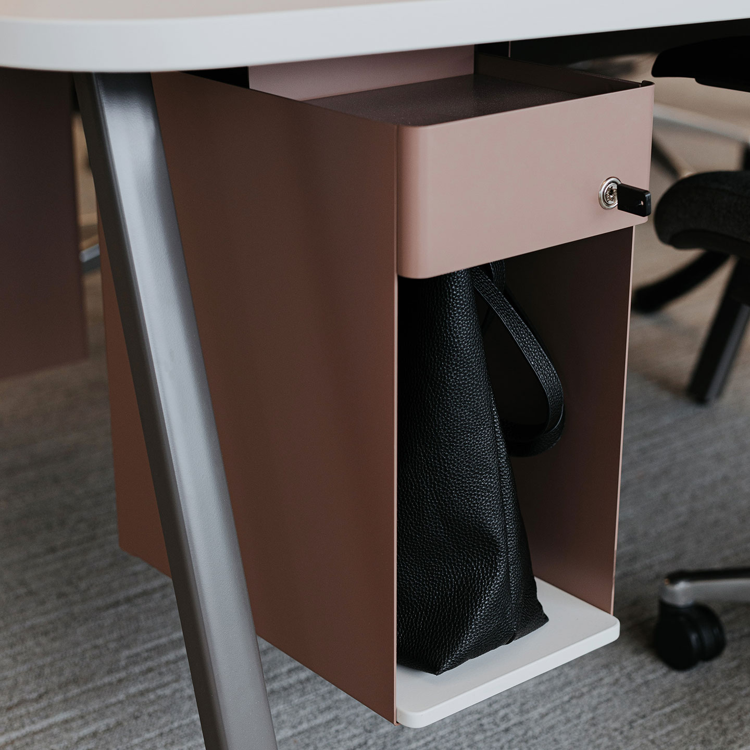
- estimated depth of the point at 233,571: 46.3 inches
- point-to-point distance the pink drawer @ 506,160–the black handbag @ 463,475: 10.7 inches
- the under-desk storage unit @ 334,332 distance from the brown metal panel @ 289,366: 3.0 inches
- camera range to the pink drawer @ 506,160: 43.3 inches
